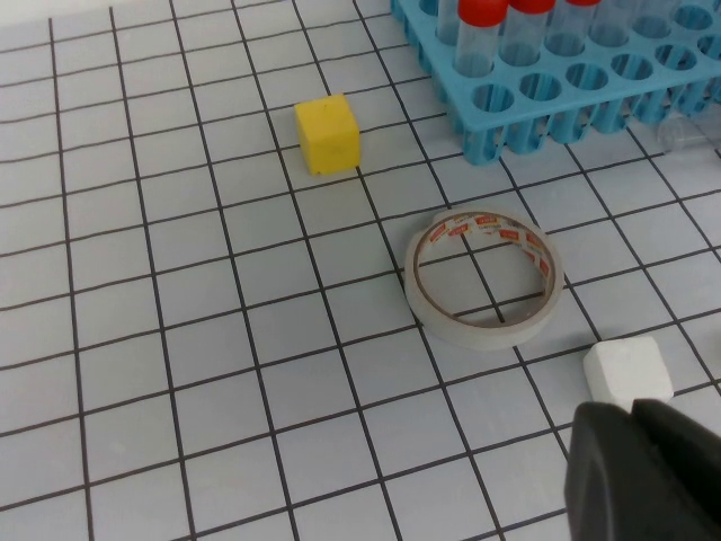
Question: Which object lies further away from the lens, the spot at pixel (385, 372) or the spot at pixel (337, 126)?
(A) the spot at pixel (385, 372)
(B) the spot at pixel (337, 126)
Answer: (B) the spot at pixel (337, 126)

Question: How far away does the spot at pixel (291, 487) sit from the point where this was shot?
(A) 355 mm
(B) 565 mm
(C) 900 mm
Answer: (A) 355 mm

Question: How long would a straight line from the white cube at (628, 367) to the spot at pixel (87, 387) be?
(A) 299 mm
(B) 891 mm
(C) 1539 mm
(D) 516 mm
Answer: (A) 299 mm

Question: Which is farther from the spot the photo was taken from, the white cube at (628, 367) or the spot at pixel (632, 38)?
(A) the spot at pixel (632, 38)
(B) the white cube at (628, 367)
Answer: (A) the spot at pixel (632, 38)

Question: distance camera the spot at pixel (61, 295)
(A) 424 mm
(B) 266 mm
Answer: (A) 424 mm

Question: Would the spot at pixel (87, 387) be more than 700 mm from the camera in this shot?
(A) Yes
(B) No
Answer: (B) No

